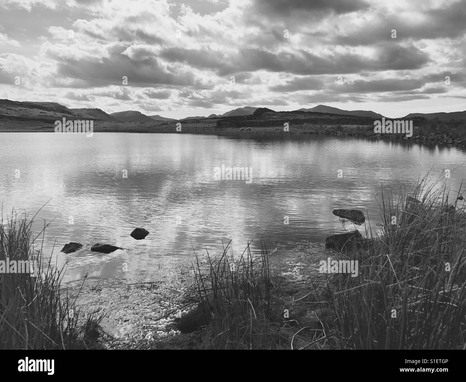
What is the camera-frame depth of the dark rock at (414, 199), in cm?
874.2
